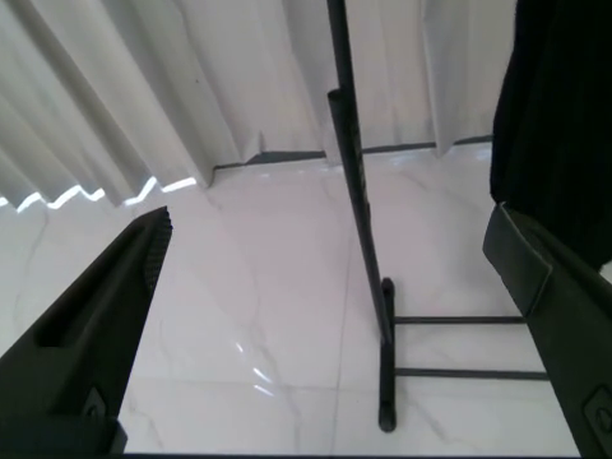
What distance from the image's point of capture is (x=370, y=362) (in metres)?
1.068

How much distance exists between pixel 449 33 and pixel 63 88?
1268 mm

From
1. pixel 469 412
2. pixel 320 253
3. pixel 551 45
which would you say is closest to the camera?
pixel 551 45

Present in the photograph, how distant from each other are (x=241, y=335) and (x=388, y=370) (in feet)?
1.423

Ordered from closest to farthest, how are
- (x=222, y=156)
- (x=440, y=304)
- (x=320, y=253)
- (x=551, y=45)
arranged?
(x=551, y=45) → (x=440, y=304) → (x=320, y=253) → (x=222, y=156)

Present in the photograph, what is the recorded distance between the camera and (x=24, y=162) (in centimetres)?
174.8

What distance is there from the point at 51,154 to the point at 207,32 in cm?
85.8

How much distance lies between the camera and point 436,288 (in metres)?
1.173

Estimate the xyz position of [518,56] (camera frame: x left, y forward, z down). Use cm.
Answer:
(-28.7, 56.5, -23.4)

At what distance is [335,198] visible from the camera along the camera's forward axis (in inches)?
58.91

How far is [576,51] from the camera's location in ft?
1.576

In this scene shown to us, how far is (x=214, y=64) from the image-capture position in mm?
1425

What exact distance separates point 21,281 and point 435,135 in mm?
1644

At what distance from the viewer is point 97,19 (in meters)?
1.216

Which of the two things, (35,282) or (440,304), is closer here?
(440,304)

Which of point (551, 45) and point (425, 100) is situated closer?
point (551, 45)

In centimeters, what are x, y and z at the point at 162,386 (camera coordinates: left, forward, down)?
(39.9, 114.5, 44.0)

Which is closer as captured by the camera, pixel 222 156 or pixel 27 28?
pixel 27 28

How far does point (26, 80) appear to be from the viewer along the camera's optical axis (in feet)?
4.605

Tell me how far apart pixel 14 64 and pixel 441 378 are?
1632 mm

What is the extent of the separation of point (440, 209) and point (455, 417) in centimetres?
65.0

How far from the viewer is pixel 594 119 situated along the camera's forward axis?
0.501 m

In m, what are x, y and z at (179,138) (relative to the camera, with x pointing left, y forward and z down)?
(0.463, 1.512, -0.334)
